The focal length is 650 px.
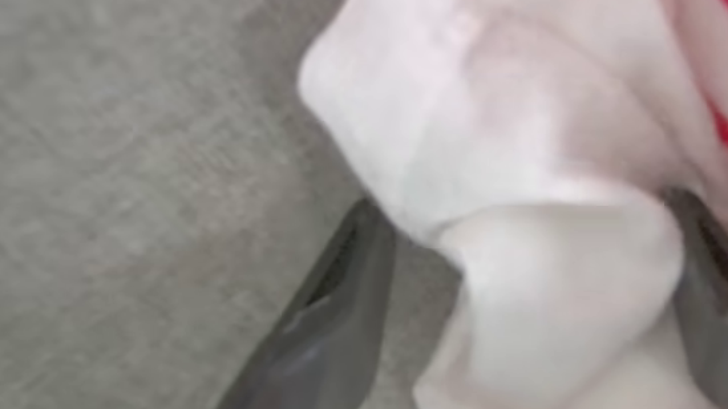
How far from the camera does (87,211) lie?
93 mm

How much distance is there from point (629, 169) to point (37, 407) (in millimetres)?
85

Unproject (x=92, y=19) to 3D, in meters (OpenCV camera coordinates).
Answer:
(-0.031, -0.022, 0.084)

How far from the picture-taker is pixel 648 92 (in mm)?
80

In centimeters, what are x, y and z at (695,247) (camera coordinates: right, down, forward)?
(4.1, 0.6, 7.6)

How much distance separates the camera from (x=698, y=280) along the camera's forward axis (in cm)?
7.4

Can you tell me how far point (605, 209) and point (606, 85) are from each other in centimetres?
1.6

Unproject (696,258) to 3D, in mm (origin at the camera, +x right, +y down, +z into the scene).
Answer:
(40, 7, 75)

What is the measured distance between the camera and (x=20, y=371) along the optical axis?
10.1cm

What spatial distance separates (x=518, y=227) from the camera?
8.1 centimetres

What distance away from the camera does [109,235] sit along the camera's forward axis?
0.10 m

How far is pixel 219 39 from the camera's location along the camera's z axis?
8.7 centimetres

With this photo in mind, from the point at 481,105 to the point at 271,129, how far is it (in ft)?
0.10

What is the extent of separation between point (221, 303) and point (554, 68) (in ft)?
0.19

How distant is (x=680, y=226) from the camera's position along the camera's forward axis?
0.08 m

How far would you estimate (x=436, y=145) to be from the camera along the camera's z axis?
8.2 cm

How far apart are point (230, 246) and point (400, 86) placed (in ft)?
0.11
